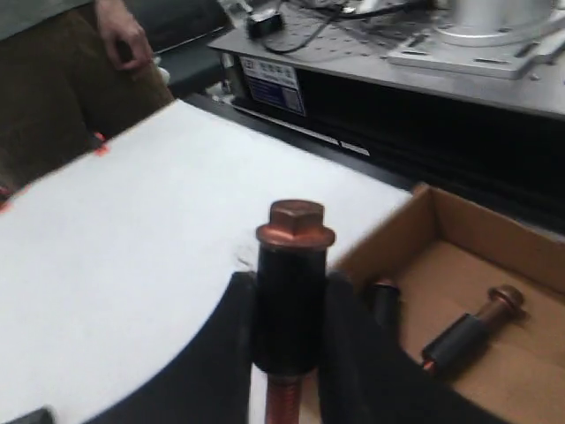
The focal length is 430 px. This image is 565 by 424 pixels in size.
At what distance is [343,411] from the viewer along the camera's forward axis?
0.066m

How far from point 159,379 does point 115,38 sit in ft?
2.099

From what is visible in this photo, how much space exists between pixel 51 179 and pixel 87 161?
0.048 meters

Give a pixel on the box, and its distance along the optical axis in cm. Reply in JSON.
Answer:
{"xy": [494, 238], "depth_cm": 26.4}

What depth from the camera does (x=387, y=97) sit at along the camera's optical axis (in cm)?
41.8

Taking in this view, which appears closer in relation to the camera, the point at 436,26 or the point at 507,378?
the point at 507,378

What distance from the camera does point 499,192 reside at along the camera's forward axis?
1.091ft

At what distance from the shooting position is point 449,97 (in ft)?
1.143

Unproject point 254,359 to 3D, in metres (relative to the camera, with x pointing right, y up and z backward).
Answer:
(-0.006, -0.029, -0.077)

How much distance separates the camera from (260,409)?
9.45 inches

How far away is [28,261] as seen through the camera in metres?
0.418

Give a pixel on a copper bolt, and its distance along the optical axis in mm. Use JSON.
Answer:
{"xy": [290, 291], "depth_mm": 103}

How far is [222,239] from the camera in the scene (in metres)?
0.364

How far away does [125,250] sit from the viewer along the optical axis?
15.30 inches

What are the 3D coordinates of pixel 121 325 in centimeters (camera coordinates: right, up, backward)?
(-12.2, -9.7, -31.9)

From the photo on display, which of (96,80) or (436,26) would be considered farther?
(96,80)

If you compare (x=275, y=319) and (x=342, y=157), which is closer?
(x=275, y=319)

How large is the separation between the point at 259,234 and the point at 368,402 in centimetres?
5.2

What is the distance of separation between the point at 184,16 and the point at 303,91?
147.2cm
